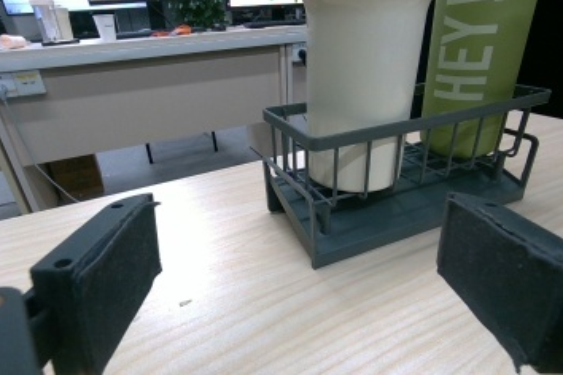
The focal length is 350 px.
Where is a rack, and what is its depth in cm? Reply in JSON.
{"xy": [345, 223], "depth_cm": 28.2}
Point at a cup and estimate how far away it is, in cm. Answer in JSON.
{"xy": [104, 21], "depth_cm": 127.9}
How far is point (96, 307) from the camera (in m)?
0.066
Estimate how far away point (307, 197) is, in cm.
25.0
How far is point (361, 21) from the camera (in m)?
0.213
